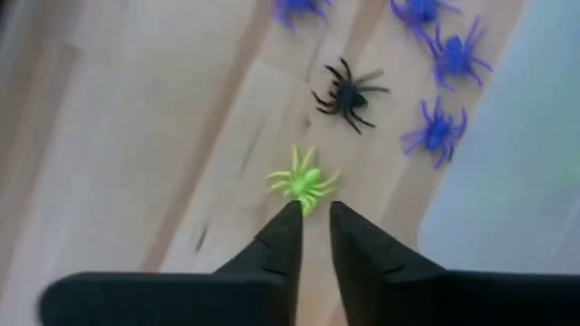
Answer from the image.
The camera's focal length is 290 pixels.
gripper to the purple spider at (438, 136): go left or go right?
right
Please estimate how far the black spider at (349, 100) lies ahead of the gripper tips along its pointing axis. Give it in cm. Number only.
4.0
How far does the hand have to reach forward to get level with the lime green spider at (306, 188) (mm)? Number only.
28
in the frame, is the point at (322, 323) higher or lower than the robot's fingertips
Lower
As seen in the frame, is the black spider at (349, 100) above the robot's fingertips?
Yes
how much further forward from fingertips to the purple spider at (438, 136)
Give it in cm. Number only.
4.1
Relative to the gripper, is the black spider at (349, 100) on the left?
No
